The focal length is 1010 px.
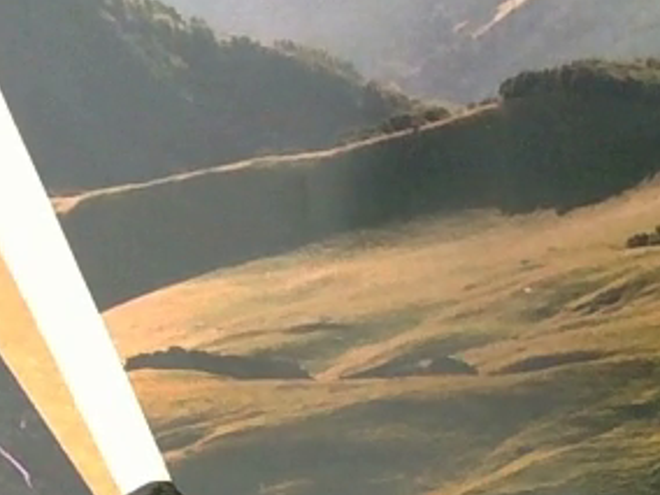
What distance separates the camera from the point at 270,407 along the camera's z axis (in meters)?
0.194

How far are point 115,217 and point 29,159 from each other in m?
0.017

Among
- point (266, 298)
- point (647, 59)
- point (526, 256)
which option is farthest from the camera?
point (266, 298)

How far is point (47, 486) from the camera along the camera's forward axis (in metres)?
0.233

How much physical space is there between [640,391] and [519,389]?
2.1cm

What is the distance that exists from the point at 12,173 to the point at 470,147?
80mm

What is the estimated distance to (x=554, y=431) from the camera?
0.176 m

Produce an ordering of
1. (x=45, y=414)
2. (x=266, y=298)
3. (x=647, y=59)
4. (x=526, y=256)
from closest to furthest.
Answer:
1. (x=647, y=59)
2. (x=526, y=256)
3. (x=266, y=298)
4. (x=45, y=414)

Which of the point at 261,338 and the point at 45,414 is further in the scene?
the point at 45,414

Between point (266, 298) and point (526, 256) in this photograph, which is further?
point (266, 298)

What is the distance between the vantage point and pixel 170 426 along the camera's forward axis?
0.204 m

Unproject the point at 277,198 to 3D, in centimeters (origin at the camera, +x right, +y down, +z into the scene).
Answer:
(-0.8, -0.8, 17.0)

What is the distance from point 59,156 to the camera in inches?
7.04

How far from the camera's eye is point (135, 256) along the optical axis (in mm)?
185

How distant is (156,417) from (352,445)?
0.040 m

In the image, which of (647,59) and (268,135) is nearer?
(647,59)

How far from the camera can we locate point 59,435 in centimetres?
21.5

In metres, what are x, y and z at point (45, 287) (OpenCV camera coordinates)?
(-0.051, 0.008, 0.195)

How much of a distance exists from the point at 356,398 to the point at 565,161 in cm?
6.2

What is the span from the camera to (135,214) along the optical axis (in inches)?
7.09

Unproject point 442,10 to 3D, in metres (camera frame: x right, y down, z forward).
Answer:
(0.016, -0.033, 0.145)

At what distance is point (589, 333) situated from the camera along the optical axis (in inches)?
6.43

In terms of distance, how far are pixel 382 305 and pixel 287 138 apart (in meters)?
0.033
